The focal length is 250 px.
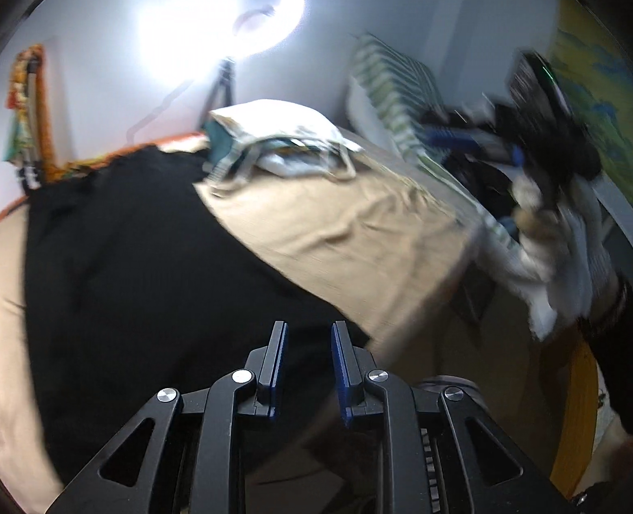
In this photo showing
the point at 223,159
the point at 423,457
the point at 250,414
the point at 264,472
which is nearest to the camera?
the point at 423,457

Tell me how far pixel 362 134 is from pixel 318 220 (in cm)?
54.7

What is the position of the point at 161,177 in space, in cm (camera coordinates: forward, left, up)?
(30.2, 22.4, 11.7)

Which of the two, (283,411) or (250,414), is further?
(283,411)

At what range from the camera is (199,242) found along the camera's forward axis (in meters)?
0.241

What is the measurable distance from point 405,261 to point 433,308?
70 millimetres

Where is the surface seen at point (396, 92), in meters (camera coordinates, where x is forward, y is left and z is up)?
(0.615, -0.244, 0.500)

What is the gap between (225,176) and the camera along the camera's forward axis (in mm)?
344

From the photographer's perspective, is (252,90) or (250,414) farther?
(252,90)

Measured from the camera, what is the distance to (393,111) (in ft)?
2.118

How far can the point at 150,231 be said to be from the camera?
0.233 m

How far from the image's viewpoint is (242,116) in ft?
1.220

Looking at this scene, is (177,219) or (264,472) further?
(177,219)

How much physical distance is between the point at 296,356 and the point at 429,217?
351 millimetres

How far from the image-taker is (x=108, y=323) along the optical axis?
15.1 cm

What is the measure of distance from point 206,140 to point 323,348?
0.474 metres

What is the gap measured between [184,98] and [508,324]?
1.361m

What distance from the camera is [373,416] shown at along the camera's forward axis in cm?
6.4

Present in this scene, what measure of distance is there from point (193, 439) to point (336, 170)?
43.7cm

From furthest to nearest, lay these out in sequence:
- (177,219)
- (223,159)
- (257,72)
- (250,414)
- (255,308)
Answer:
(257,72), (223,159), (177,219), (255,308), (250,414)

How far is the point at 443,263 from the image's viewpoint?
0.330 m

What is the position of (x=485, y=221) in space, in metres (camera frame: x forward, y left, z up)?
(0.550, -0.445, 0.097)

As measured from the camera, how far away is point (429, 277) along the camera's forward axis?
299 millimetres
